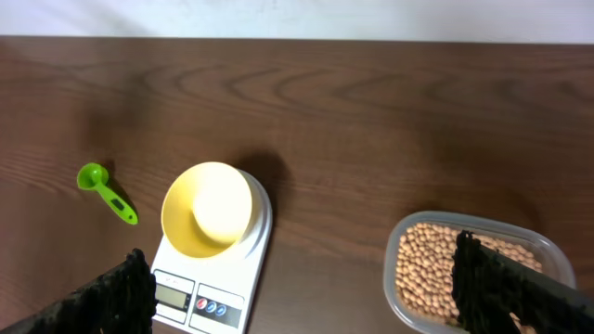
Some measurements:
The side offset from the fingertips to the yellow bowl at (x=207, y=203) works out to 11.9 cm to the left.
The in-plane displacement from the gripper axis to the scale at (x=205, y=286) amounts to 11.8 cm to the left and 23.6 cm down.
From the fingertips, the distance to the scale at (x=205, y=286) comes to 34.3 cm.
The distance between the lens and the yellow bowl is 40.8 cm.
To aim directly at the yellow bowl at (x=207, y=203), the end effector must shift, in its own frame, down.
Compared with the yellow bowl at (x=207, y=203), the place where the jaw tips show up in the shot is lower.
